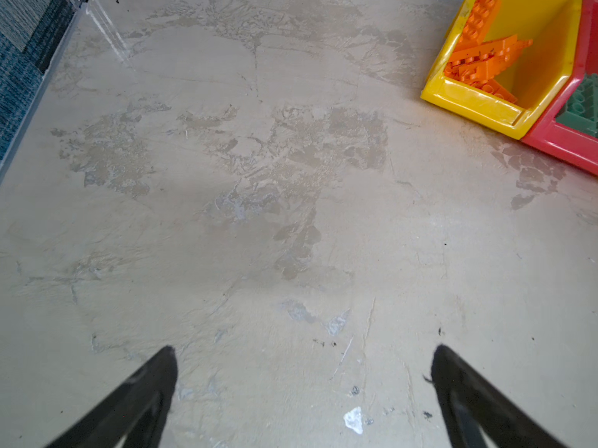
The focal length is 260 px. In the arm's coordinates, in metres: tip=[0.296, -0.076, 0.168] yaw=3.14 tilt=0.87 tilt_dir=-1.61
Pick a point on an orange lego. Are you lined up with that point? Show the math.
Orange lego: pixel (486, 6)
Going straight down, the gripper lands at: (294, 340)
Gap right in the image: about 0.236 m
Gap up in the image: about 0.349 m
Image right, in the arm's axes = (cos(yaw), sin(yaw)) = (cos(3.14), sin(3.14)) = (-1.000, 0.002)
Image up, in the arm's axes = (-sin(yaw), cos(yaw)) = (-0.002, -1.000)
Move = gap right * image right + gap up * image up = 0.236 * (-1.000, 0.002) + 0.349 * (-0.002, -1.000) = (-0.237, -0.349) m
New position = tip + move = (0.296, -0.076) + (-0.237, -0.349) = (0.059, -0.425) m
Distance to move = sqrt((-0.237)^2 + (-0.349)^2) = 0.422 m
Lined up (within 0.02 m)? 0.422 >= 0.02, so no
